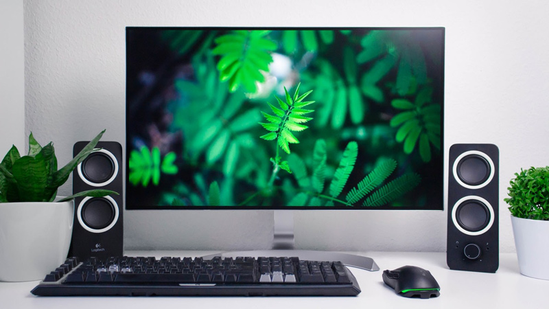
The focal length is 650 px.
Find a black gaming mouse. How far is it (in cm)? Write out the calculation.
Location: (412, 282)
Opposite edges: (382, 275), (440, 289)
Size in the image = √((440 - 382)² + (289 - 275)²) = 60 px
True size ≈ 8.7 cm
Distance from the camera = focal length · true size / size in the image = 650 · 8.7 / 60 = 94.2 cm
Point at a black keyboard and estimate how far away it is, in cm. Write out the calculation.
Location: (198, 279)
Opposite edges: (44, 279), (355, 279)
Size in the image = 355 - 44 = 311 px
True size ≈ 45.2 cm
Distance from the camera = focal length · true size / size in the image = 650 · 45.2 / 311 = 94.5 cm
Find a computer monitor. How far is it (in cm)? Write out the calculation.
Location: (285, 120)
Opposite edges: (128, 120), (441, 120)
Size in the image = 441 - 128 = 313 px
True size ≈ 57.0 cm
Distance from the camera = focal length · true size / size in the image = 650 · 57.0 / 313 = 118.4 cm
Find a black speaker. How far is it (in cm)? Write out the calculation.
Location: (473, 207)
Opposite edges: (473, 144), (473, 270)
Size in the image = 270 - 144 = 126 px
True size ≈ 22.1 cm
Distance from the camera = focal length · true size / size in the image = 650 · 22.1 / 126 = 114.0 cm
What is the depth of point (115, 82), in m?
1.344
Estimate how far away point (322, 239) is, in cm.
133.4
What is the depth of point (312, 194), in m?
1.183
